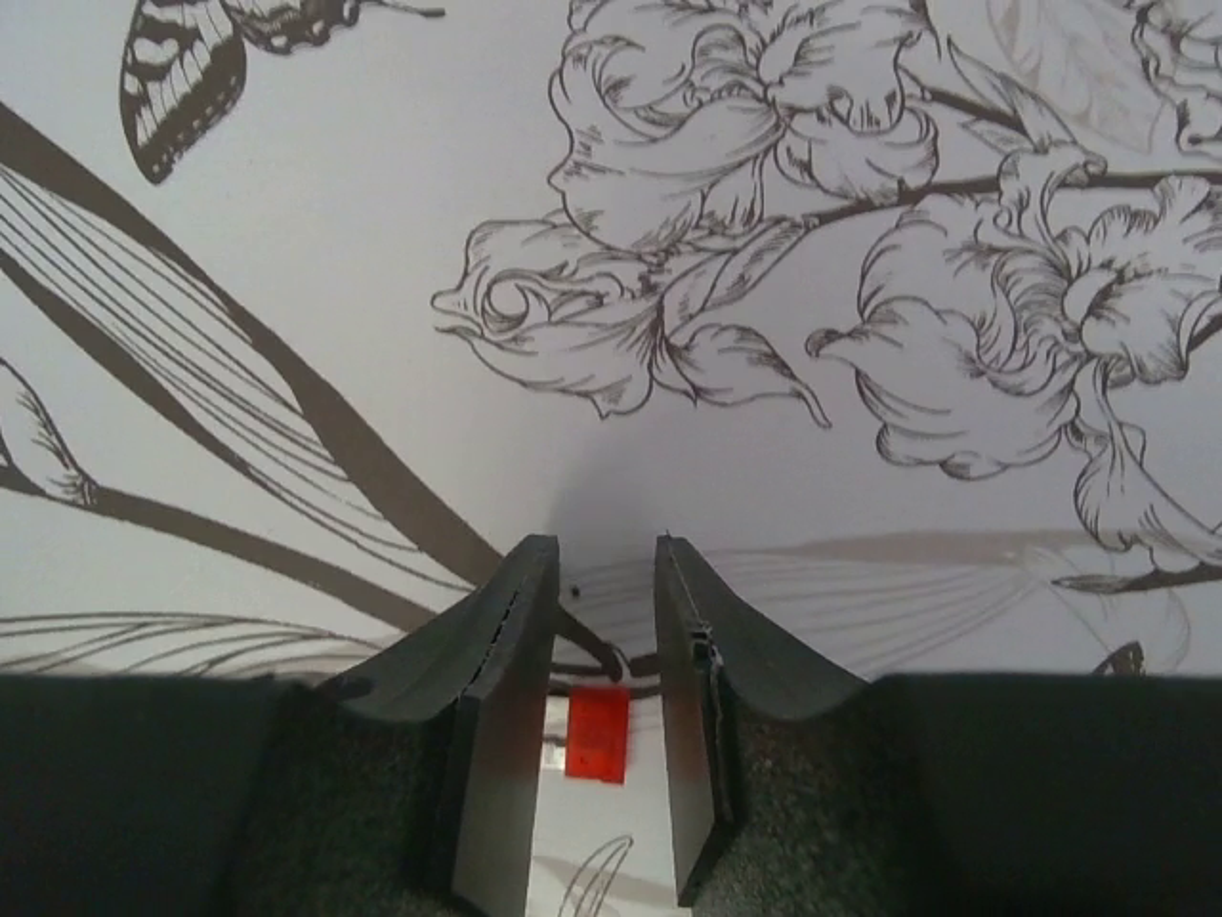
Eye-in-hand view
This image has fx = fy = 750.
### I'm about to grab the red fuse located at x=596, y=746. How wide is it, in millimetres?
Roughly 12 millimetres.

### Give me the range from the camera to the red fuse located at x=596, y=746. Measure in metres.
Roughly 0.152 metres.

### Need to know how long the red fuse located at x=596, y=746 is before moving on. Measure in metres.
Roughly 0.018 metres.

